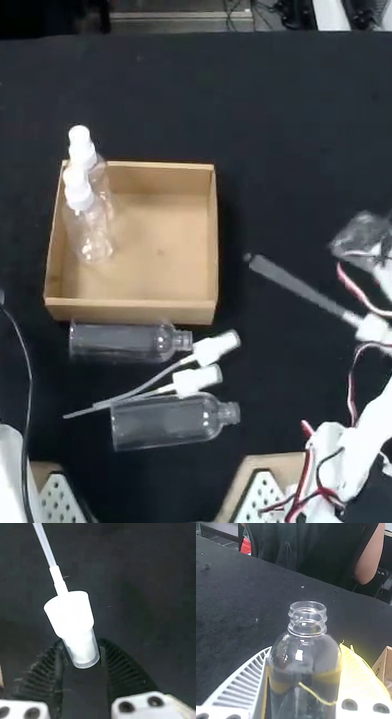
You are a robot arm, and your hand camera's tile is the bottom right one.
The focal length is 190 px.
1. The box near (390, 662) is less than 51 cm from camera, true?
yep
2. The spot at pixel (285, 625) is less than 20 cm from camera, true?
nope
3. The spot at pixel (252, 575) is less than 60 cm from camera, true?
yep
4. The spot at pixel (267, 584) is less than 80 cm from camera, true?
yep
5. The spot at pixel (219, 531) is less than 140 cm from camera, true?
nope
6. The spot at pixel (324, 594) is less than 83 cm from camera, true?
yep
